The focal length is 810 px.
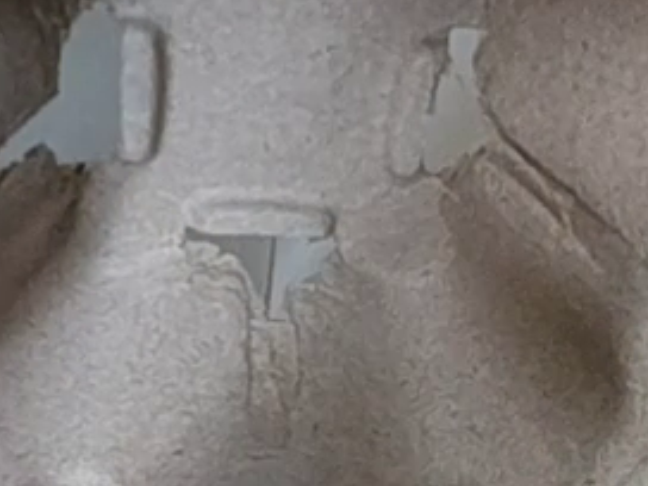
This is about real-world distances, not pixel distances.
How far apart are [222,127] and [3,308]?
3.6 centimetres

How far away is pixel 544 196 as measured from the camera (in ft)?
0.314

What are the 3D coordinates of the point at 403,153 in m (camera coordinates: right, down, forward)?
(0.011, -0.012, 0.108)

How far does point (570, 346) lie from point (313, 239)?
0.038 m

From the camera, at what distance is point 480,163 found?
10.7 cm

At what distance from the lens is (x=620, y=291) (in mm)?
85

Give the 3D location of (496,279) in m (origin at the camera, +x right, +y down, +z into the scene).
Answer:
(0.023, 0.005, 0.105)

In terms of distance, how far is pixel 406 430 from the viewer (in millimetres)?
104

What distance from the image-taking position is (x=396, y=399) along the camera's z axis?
10.6 centimetres

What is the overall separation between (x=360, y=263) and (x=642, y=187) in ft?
0.144

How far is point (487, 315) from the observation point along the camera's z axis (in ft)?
0.348

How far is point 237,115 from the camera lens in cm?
10.3

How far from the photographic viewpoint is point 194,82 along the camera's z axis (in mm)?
100

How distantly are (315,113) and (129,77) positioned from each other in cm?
2.4

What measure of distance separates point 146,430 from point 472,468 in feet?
0.135

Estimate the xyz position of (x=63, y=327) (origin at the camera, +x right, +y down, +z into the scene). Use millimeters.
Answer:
(-34, 12, 101)

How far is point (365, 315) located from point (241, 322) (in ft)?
0.056

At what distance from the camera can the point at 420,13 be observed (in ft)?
0.319
